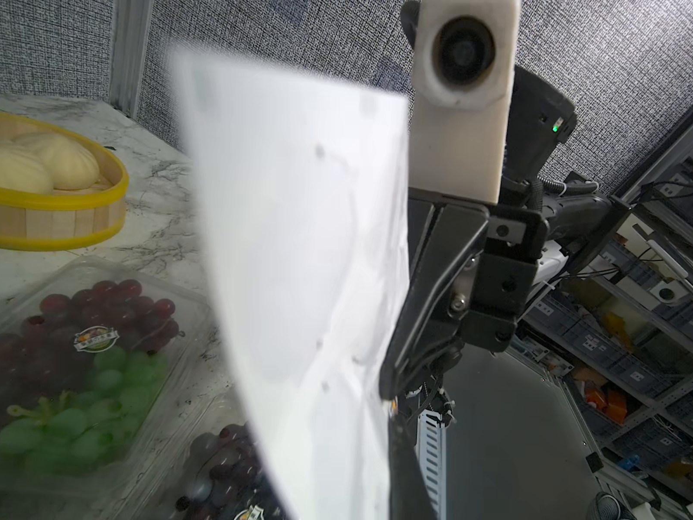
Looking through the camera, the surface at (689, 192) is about 16 inches away.
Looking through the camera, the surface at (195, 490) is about 8 inches away.
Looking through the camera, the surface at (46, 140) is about 15 inches away.
